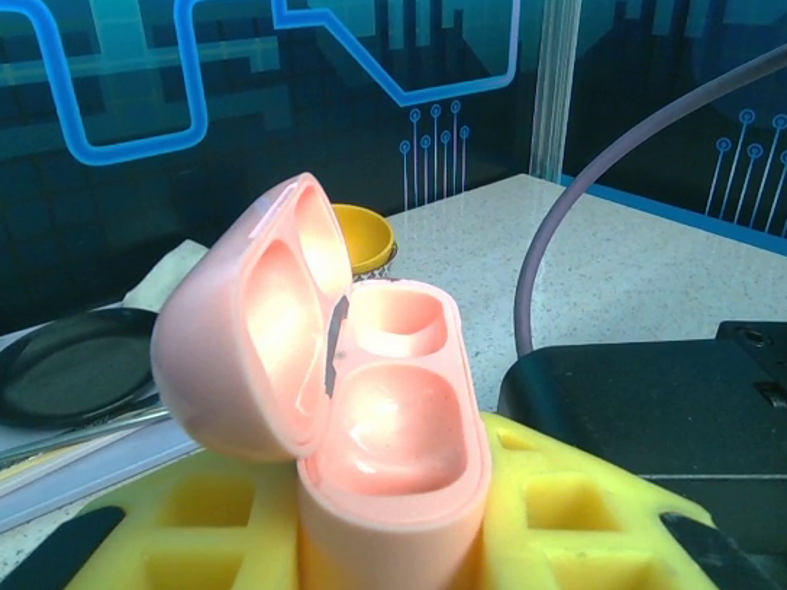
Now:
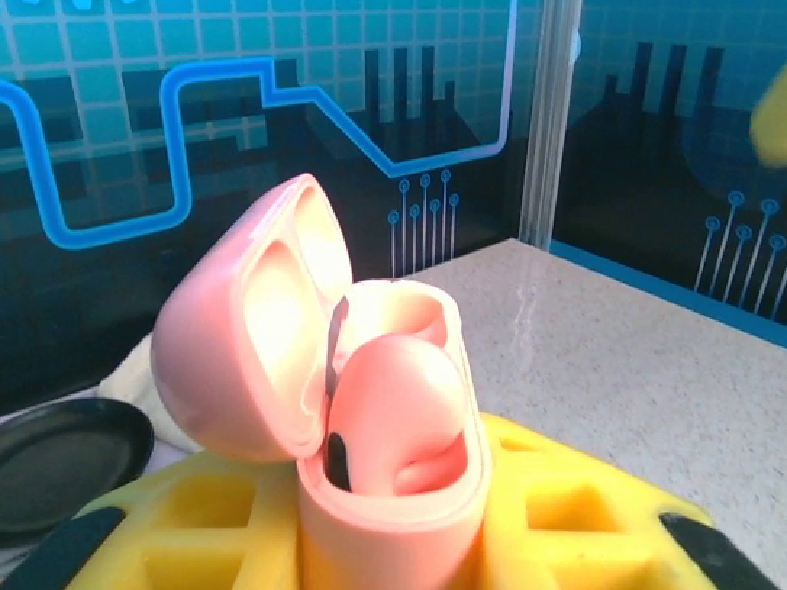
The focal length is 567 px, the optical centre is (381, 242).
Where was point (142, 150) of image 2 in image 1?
[158, 67]
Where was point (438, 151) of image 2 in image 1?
[448, 81]
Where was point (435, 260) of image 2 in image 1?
[447, 192]
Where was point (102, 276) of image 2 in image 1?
[123, 193]
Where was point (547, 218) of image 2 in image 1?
[557, 151]
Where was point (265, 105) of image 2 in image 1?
[277, 26]
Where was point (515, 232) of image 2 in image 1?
[525, 168]
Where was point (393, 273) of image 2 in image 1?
[405, 204]
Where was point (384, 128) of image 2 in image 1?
[394, 55]
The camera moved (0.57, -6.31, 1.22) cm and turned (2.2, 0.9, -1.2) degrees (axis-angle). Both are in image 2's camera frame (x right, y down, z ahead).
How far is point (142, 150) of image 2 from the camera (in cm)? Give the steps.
Match in image 1: (158, 67)
Lens distortion: small
Corrected for the turn = (158, 67) rotated by (-2.2, -0.9, 1.2) degrees = (154, 85)
Shift in y = 85 − 150 = -65 px
Pixels from centre = 85 − 242 = -157 px
Depth = (focal length × move down − pixels from centre × move ahead) / shift = (567 × (-6.31) − (-157) × 1.22) / (-65) = (-3577.77 − (-191.54)) / (-65) = -3386.23 / (-65) = 52.1 cm
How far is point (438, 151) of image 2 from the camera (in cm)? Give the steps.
Match in image 1: (448, 81)
Lens distortion: small
Corrected for the turn = (448, 81) rotated by (-2.2, -0.9, 1.2) degrees = (441, 106)
Shift in y = 106 − 151 = -45 px
Pixels from centre = 106 − 242 = -136 px
Depth = (focal length × move down − pixels from centre × move ahead) / shift = (567 × (-6.31) − (-136) × 1.22) / (-45) = (-3577.77 − (-165.92)) / (-45) = -3411.85 / (-45) = 75.8 cm
